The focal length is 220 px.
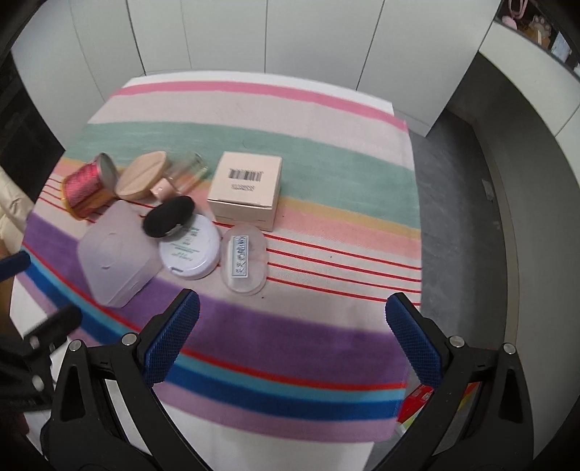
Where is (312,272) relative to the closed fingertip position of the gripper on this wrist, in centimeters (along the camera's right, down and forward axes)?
(1.7, 0.2, 6.0)

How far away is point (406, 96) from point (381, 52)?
25.4 centimetres

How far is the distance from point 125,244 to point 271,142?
0.620ft

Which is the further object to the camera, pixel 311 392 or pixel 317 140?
pixel 317 140

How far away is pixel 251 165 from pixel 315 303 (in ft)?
0.41

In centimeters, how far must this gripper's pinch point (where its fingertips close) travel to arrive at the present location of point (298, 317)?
5.7

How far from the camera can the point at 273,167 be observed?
0.17 meters

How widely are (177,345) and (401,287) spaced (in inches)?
7.47

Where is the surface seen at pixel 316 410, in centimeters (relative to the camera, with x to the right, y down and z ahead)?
(2.1, 15.1, 13.8)

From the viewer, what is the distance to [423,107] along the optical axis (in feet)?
2.75

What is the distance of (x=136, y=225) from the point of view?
6.40 inches

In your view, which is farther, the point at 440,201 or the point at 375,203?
the point at 440,201

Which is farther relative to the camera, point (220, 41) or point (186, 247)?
point (220, 41)

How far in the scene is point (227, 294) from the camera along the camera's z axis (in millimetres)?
175

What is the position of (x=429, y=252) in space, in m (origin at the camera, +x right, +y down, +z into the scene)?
(0.514, 0.092, 0.715)

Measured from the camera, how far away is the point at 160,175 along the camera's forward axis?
0.20 m

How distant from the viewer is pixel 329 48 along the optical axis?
2.423ft

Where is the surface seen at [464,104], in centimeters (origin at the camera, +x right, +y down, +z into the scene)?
(128.0, -91.5, 107.8)

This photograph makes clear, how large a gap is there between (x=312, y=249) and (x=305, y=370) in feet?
0.35

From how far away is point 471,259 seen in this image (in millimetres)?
719

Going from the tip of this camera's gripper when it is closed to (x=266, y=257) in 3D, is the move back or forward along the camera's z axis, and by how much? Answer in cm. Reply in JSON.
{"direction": "forward", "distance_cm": 4.9}

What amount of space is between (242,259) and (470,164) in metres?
1.41

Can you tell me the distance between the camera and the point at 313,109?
27.8cm

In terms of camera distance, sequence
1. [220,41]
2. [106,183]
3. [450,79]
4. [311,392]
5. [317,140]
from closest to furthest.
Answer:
[311,392] → [106,183] → [317,140] → [450,79] → [220,41]

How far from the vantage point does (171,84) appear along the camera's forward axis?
29.7 cm

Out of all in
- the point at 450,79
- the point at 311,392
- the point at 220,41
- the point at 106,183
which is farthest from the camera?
the point at 220,41

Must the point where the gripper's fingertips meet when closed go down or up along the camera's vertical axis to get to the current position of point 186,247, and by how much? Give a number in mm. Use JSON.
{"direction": "up", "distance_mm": 20}
